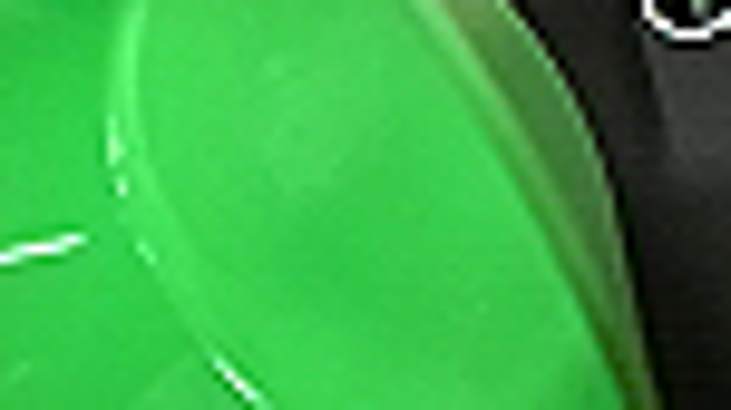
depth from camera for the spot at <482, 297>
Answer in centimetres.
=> 16.5 cm
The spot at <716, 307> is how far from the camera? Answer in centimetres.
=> 39.2 cm
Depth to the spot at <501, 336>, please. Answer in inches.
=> 6.5 in
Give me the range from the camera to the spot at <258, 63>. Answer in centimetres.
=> 17.9 cm
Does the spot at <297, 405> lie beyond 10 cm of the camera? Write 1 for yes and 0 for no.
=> 1
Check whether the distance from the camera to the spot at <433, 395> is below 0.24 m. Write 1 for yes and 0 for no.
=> 1
